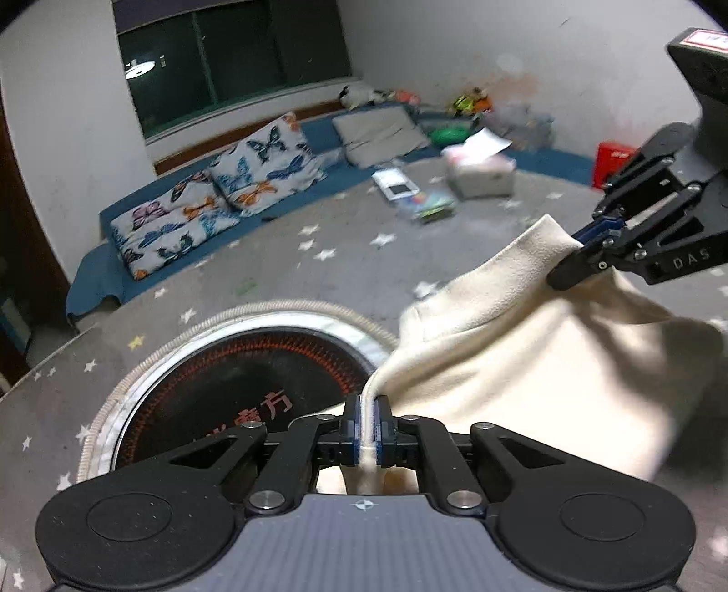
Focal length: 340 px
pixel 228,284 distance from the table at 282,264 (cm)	7.3
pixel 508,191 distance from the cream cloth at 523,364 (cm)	37.2
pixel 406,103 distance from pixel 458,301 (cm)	270.9
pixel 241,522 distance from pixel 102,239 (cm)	213.4
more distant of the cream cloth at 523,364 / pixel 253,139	pixel 253,139
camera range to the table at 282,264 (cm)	39.7
